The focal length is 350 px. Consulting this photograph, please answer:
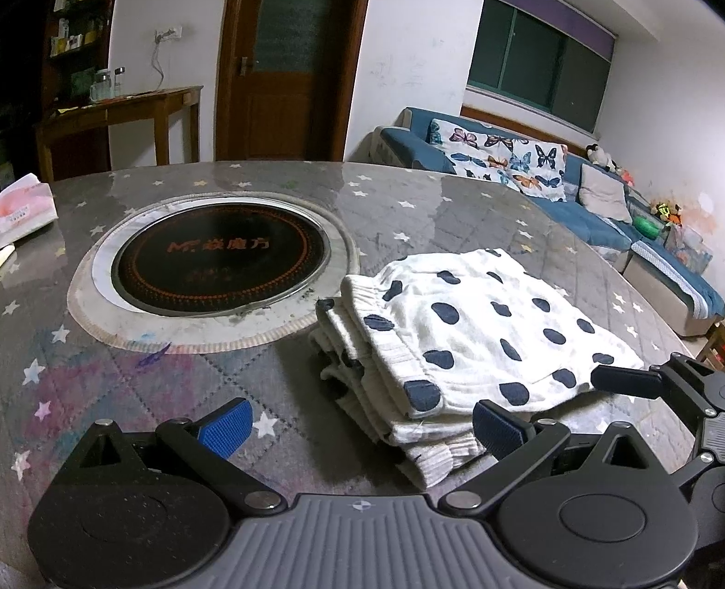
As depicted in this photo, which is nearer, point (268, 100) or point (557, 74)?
point (268, 100)

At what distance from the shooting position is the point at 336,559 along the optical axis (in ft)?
0.131

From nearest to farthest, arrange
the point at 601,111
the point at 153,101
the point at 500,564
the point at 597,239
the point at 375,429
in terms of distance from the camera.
the point at 500,564 < the point at 375,429 < the point at 153,101 < the point at 597,239 < the point at 601,111

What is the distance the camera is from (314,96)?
6.927 ft

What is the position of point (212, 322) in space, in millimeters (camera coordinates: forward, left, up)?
(245, 115, -20)

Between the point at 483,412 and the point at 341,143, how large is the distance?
7.523ft

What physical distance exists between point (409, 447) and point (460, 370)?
54 millimetres

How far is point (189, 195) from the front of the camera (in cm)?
43.7

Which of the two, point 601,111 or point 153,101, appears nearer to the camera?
point 153,101

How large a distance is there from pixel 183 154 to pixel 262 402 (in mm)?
2348

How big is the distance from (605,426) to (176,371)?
31.7 cm

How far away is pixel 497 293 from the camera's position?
0.280 meters

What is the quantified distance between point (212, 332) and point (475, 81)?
3.276 m

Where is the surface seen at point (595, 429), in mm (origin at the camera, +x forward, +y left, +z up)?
(201, -177, -99)

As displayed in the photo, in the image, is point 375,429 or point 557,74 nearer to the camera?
point 375,429

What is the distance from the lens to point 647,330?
33.6cm

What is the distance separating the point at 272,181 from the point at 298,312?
0.324 m

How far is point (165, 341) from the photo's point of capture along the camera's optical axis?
0.219 m

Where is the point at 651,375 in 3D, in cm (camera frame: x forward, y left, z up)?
(15.9, -18.7, -4.8)

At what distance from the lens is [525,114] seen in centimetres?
251.5

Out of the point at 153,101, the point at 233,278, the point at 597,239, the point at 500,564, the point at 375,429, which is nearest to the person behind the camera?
the point at 500,564

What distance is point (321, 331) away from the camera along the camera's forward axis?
0.220 metres

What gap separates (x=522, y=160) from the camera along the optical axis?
211.0 cm
